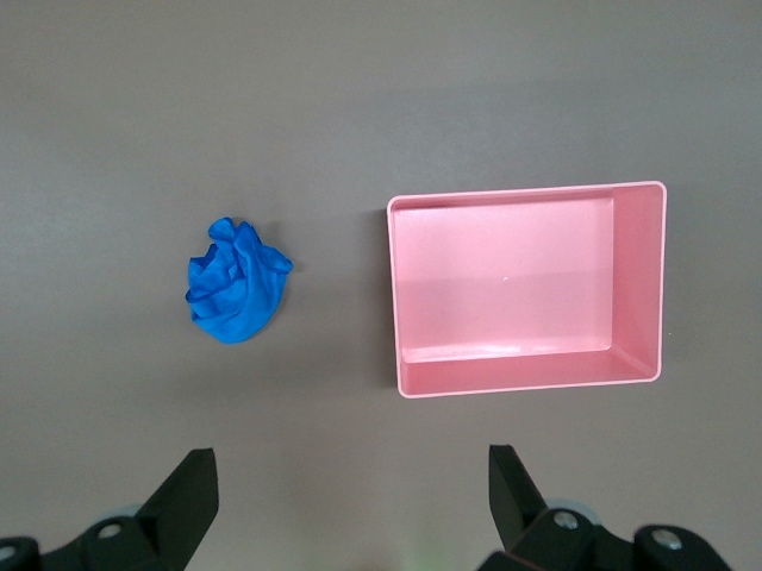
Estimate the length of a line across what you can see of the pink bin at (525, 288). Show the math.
Actual size ≈ 33.4 cm
Edge pixels: (394, 297), (662, 282)
Size in pixels = √((662 − 394)² + (297 − 282)²) = 268 px
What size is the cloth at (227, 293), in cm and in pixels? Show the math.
Actual size ≈ 13.9 cm
Edge pixels: (205, 330), (260, 240)
Size in pixels = √((260 − 205)² + (330 − 240)²) = 105 px
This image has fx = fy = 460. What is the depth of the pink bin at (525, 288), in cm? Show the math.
Distance = focal length × actual size ÷ size in pixels = 460 × 33.4 ÷ 268 = 57.3 cm
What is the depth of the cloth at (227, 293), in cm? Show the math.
Distance = focal length × actual size ÷ size in pixels = 460 × 13.9 ÷ 105 = 60.9 cm
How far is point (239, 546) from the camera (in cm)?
69.1
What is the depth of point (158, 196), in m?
0.608
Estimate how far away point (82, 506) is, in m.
0.678
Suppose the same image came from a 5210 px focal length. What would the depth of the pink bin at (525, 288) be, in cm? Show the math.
Distance = focal length × actual size ÷ size in pixels = 5210 × 33.4 ÷ 268 = 649.3 cm
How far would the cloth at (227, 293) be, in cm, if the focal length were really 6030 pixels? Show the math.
Distance = focal length × actual size ÷ size in pixels = 6030 × 13.9 ÷ 105 = 798.3 cm
